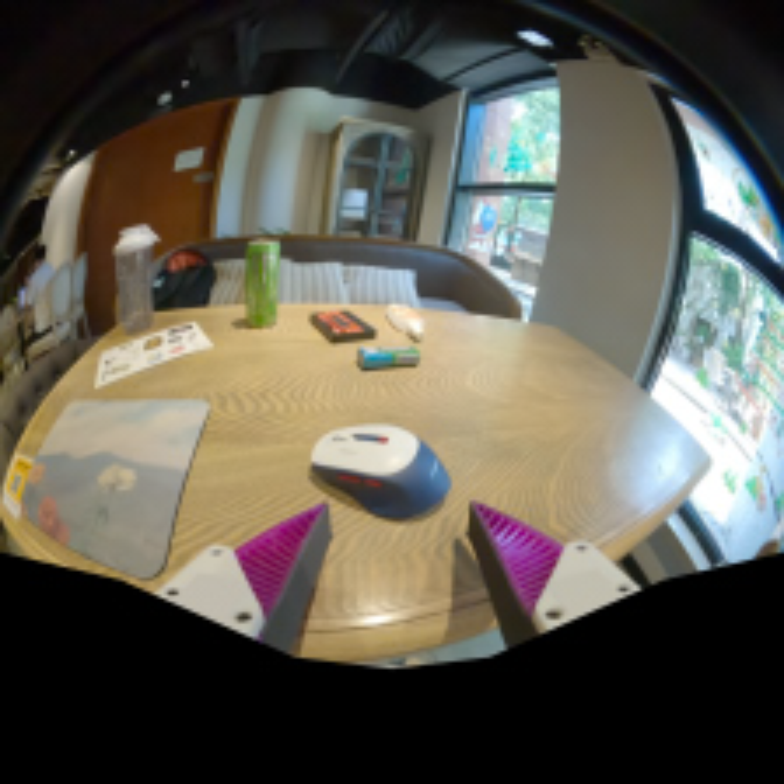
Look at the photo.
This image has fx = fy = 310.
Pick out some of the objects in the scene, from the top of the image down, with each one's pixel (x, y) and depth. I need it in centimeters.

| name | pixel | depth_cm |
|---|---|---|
| wooden display cabinet | [376, 169] | 212.1 |
| green can | [260, 257] | 43.0 |
| curved brown sofa | [446, 274] | 152.9 |
| striped pillow | [299, 281] | 120.9 |
| striped pillow | [369, 285] | 128.9 |
| black backpack | [187, 288] | 108.0 |
| striped pillow | [229, 288] | 120.0 |
| white plastic object | [404, 316] | 56.3 |
| black and orange box | [337, 327] | 48.7 |
| blue green battery pack | [372, 358] | 39.5 |
| white and blue computer mouse | [386, 470] | 20.7 |
| white plastic object | [582, 579] | 6.9 |
| white plastic object | [215, 586] | 7.1 |

